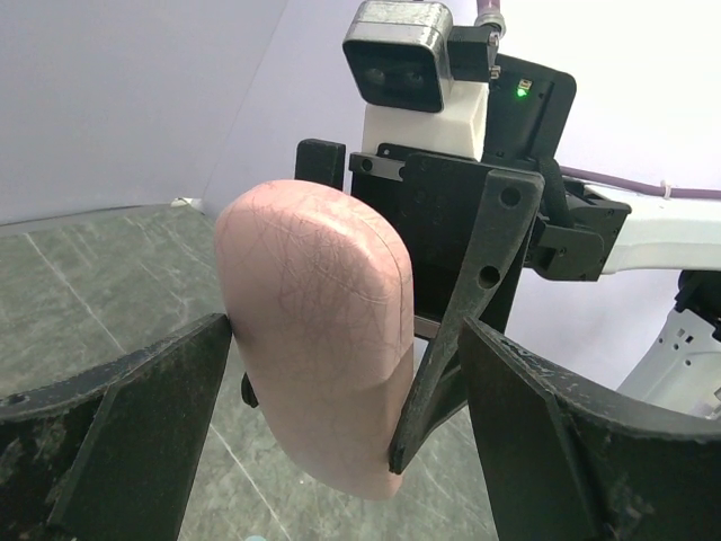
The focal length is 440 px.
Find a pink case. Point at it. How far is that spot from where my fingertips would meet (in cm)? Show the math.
Where the fingertips would meet: at (363, 328), depth ~ 14.9 cm
Pink case: at (316, 338), depth ~ 13.0 cm
Forward = object depth - fingertip depth = 13.0 - 14.9 = -1.9 cm
Right of the fingertips ~ -1.4 cm
Down from the fingertips ~ 0.0 cm
Distance = sqrt(forward**2 + right**2 + down**2) = sqrt((-1.9)**2 + (-1.4)**2 + 0.0**2) = 2.4 cm
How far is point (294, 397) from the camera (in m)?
0.15
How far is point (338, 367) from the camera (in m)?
0.13
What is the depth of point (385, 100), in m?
0.21
